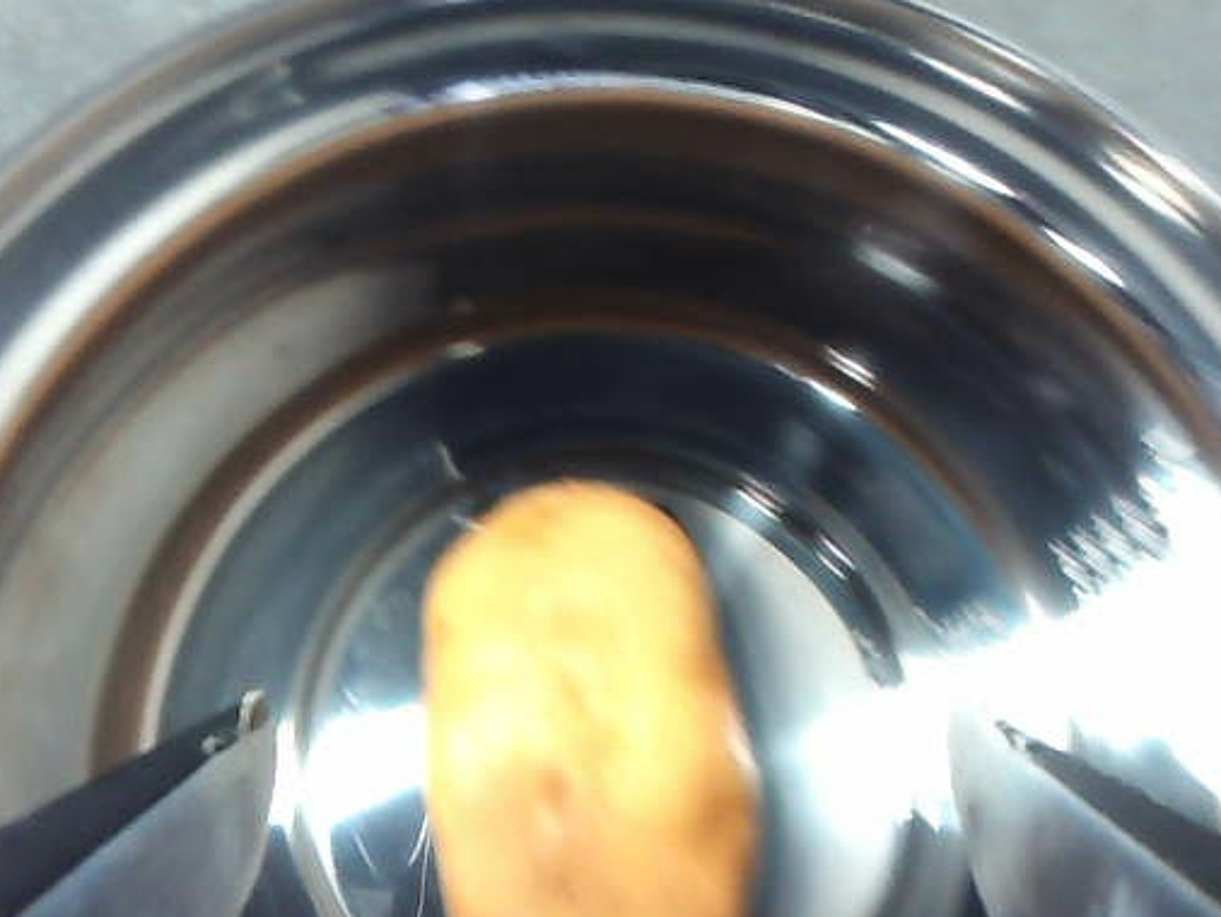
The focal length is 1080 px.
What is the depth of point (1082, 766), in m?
0.114
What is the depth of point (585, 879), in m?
0.173
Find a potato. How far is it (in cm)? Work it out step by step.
Location: (592, 773)
Edges: (429, 758), (748, 753)
Apparent size = sqrt((748 - 429)**2 + (758 - 753)**2) = 319 px
Actual size ~ 5.4 cm
Depth = focal length * actual size / apparent size = 1080 * 5.4 / 319 = 18.3 cm
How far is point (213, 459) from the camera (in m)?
0.212
